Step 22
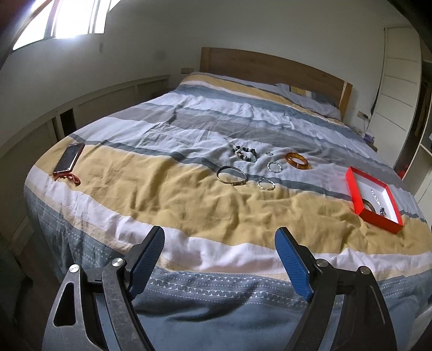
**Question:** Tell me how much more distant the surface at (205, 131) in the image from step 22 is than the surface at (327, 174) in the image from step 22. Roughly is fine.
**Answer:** 10 cm

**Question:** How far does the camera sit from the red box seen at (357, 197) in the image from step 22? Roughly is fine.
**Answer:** 34 cm

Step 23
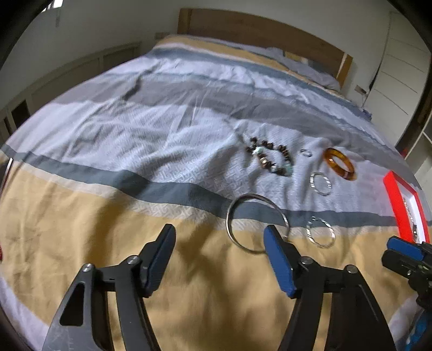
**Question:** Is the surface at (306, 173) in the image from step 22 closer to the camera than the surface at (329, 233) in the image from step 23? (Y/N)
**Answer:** N

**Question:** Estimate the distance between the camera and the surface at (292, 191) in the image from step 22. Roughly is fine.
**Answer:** 35 cm

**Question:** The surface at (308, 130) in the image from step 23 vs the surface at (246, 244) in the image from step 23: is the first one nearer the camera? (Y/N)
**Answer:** N

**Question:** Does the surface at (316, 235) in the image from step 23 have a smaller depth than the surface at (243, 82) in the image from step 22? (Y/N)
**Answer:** Y

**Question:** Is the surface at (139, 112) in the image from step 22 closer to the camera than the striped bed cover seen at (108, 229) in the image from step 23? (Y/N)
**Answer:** N

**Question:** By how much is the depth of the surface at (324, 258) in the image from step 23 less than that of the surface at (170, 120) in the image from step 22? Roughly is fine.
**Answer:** 44 cm

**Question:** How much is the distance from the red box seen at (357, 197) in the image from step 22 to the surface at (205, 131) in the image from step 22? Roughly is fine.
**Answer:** 51 cm

